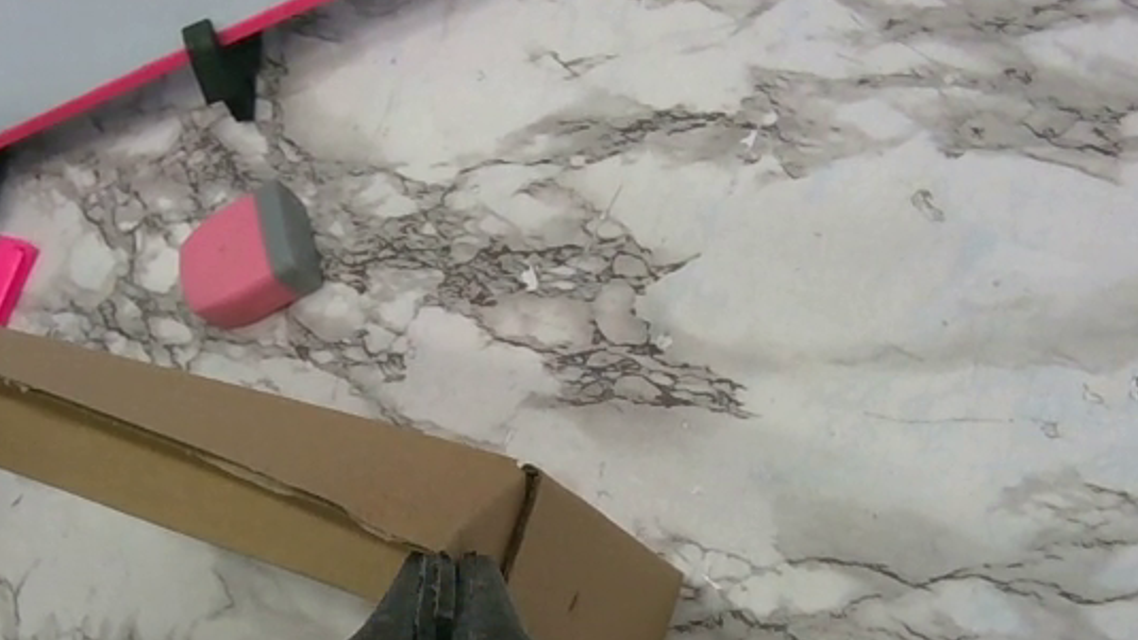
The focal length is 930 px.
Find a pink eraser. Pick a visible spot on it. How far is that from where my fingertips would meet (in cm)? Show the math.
Where the fingertips would meet: pixel (460, 576), depth ≈ 14.9 cm
Pink eraser: pixel (245, 251), depth ≈ 34.9 cm
Ahead = object depth - fingertip depth = 34.9 - 14.9 = 20.0 cm
Right of the fingertips ≈ -8.8 cm
Down from the fingertips ≈ -9.7 cm
Distance = √(ahead² + right² + down²) = √(20.0² + (-8.8)² + (-9.7)²) = 23.9 cm
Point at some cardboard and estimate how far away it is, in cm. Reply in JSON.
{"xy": [309, 485], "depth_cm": 16.5}
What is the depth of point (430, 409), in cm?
32.4
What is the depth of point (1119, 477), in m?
0.238
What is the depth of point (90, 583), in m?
0.364
